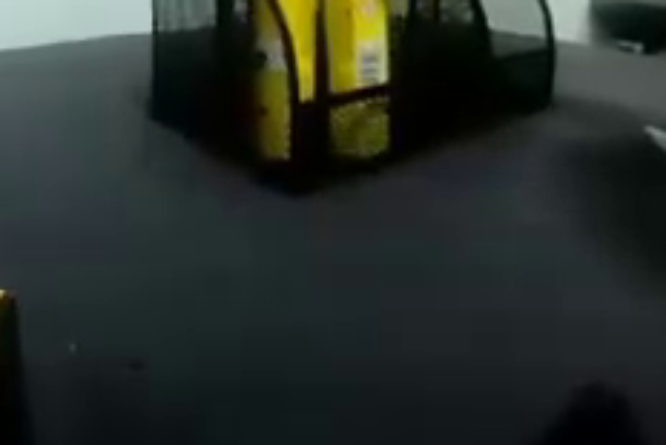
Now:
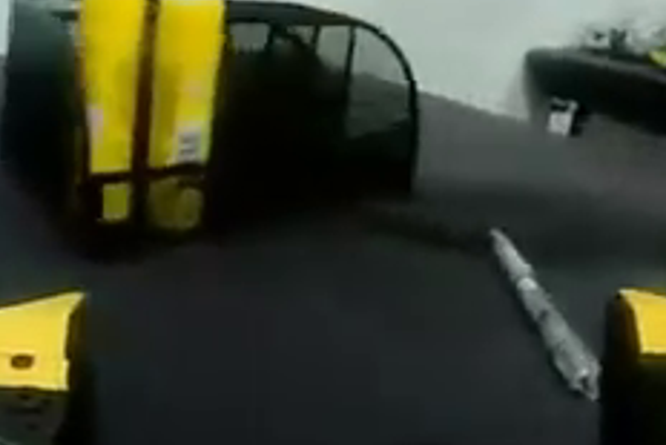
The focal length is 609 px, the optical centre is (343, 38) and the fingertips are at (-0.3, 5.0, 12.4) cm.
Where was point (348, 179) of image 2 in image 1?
[497, 100]
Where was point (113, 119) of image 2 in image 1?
[291, 50]
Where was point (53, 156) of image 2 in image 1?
[230, 99]
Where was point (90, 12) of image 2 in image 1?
out of view
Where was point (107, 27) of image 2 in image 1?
out of view
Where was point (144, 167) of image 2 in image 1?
[328, 96]
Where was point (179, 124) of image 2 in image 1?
[358, 47]
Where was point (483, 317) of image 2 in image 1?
[660, 207]
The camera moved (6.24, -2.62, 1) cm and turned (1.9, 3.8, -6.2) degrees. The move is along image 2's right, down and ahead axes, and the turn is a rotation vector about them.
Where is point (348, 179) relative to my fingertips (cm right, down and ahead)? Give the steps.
In image 1: (497, 100)
Lens distortion: small
With the camera's turn undone = (497, 100) rotated by (-1.9, -3.8, 6.2) degrees = (447, 133)
Disparity in x = 447 - 348 = 99 px
Pixels from centre = 447 - 343 = 104 px
Depth = (focal length * move right - pixels from centre * move ahead) / disparity = (609 * 6.24 - 104 * 1) / 99 = (3800.16 - 104) / 99 = 3696.16 / 99 = 37.3 cm
Right of the camera = (x - centre x) * depth / focal length = (348 - 343) * 37.3 / 609 = 0.3 cm
Down from the camera = (y - centre y) * depth / focal length = (179 - 38) * 37.3 / 609 = 8.6 cm
Offset = (right, down, depth) - fingertips = (0.3, 8.6, 37.3) - (-0.3, 5.0, 12.4) = (0.6, 3.6, 24.9) cm
Between the fingers? no
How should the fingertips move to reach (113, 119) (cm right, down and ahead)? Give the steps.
In image 1: (291, 50)
Lens distortion: too large to triangulate
Estimated depth: about 26.3 cm
Right of the camera: about -10.5 cm
Down from the camera: about 3.7 cm
Offset = (right, down, depth) - fingertips = (-10.5, 3.7, 26.3) - (-0.3, 5.0, 12.4) = (-10.2, -1.3, 13.9) cm
Between the fingers? no
